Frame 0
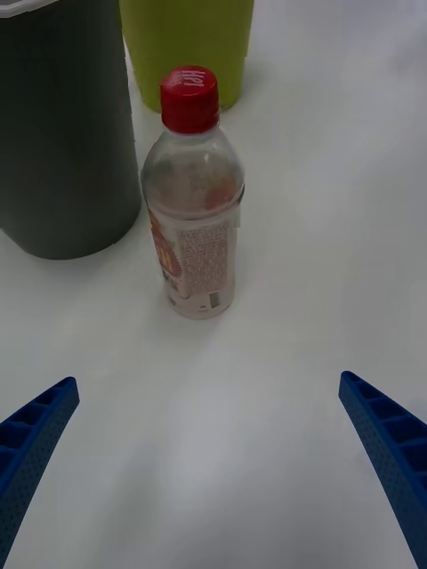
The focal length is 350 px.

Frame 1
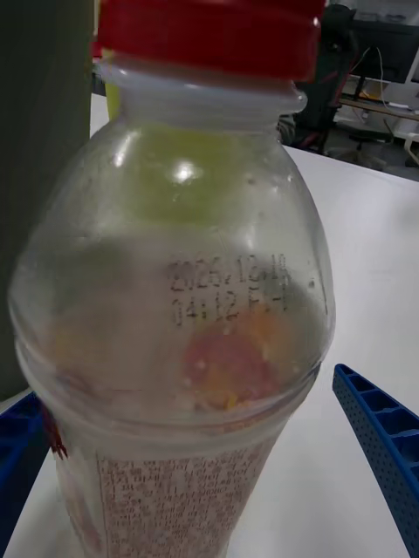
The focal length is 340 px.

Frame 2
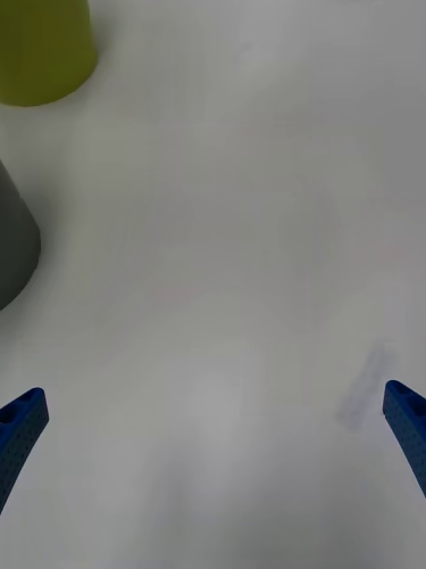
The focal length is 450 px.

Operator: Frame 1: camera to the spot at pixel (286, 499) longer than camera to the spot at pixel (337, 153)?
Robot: no
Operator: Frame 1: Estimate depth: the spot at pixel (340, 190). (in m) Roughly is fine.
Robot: about 0.62 m
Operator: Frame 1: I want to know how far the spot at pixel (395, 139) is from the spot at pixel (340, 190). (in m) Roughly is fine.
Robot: about 4.15 m
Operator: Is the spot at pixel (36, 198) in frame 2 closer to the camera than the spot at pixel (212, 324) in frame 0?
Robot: no
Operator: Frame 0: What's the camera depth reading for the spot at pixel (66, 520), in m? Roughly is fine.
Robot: about 0.25 m
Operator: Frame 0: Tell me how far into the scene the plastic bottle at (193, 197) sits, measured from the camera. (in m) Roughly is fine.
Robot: about 0.21 m
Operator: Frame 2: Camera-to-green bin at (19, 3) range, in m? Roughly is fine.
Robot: about 0.41 m
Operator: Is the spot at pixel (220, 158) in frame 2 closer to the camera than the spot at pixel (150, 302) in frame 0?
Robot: no
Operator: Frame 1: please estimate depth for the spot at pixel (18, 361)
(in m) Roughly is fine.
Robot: about 0.20 m
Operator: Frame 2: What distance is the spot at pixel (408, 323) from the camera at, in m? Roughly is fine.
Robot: about 0.40 m
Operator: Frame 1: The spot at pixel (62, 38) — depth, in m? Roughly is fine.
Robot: about 0.13 m
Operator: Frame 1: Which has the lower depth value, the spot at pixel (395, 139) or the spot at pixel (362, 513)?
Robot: the spot at pixel (362, 513)
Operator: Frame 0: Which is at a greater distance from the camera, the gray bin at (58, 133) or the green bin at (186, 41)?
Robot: the green bin
